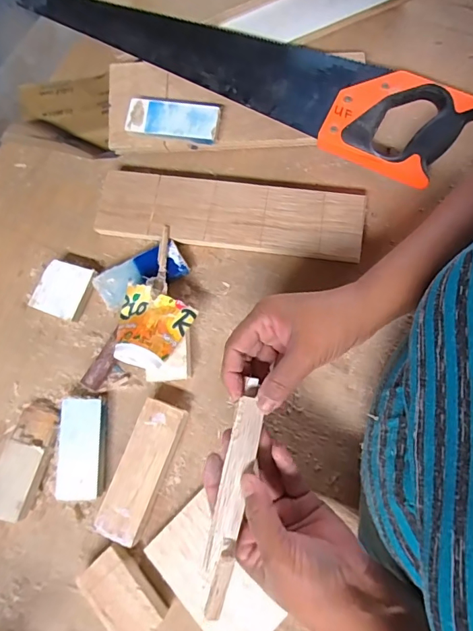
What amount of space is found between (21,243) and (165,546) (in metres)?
0.337

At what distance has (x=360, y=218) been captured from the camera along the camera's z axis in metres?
0.434

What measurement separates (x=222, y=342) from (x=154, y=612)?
22.8cm

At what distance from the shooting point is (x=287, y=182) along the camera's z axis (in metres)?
0.470

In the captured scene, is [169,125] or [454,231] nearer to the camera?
[454,231]

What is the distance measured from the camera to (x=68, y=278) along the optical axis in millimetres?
471

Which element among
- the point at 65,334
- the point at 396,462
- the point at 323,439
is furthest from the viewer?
the point at 65,334

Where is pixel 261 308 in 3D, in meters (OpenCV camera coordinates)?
(0.022, -0.008, 0.354)

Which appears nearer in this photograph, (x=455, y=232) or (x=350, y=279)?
(x=455, y=232)

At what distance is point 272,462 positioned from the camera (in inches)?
14.39

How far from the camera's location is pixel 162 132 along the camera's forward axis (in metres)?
0.450

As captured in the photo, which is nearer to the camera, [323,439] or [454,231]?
[454,231]

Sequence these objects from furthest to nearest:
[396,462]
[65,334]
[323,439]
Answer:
1. [65,334]
2. [323,439]
3. [396,462]

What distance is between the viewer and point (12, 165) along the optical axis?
51.1 centimetres

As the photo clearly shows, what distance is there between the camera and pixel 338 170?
1.517ft

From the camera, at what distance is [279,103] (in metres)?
0.445

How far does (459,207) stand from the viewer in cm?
34.6

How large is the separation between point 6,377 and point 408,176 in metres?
0.450

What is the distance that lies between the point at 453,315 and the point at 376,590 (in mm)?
200

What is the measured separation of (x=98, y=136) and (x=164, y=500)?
388 millimetres

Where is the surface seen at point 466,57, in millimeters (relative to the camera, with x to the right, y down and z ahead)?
(271, -304, 463)

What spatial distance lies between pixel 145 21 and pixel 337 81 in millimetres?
229

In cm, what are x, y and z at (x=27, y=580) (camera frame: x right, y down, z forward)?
(-17.9, 22.9, 44.8)
